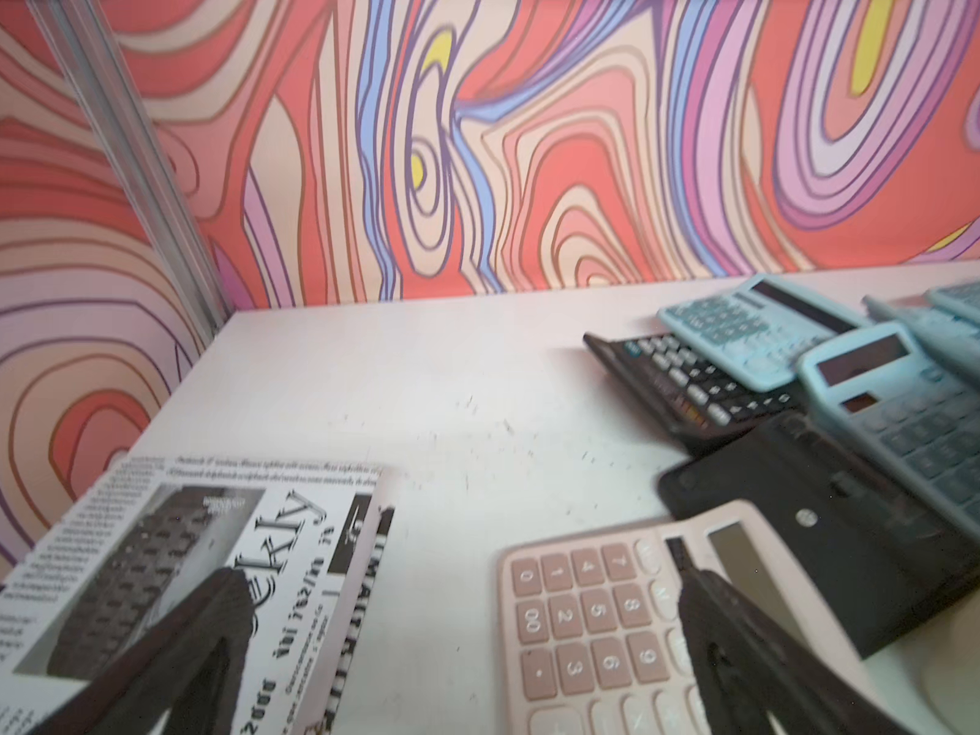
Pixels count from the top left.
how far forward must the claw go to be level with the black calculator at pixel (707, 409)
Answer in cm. around 20 centimetres
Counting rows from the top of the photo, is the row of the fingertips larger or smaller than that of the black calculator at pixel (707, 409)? larger
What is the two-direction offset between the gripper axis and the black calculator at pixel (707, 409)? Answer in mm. right: 164 millimetres, down: 80 millimetres
